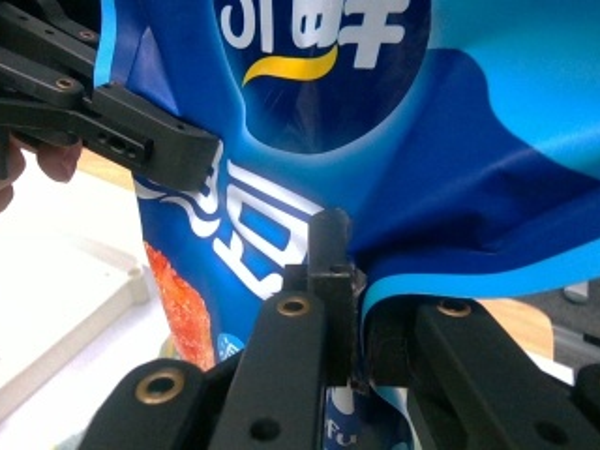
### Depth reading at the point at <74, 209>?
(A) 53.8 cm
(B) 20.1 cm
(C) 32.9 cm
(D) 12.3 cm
A

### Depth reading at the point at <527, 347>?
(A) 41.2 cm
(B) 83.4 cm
A

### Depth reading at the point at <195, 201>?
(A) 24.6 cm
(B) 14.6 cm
B

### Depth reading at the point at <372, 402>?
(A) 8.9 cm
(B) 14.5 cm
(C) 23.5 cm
A

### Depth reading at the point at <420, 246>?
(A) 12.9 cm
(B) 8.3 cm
B

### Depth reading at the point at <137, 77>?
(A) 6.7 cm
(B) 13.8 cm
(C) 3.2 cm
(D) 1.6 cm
B

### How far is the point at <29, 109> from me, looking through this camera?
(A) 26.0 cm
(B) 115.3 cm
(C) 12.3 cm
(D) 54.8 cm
C

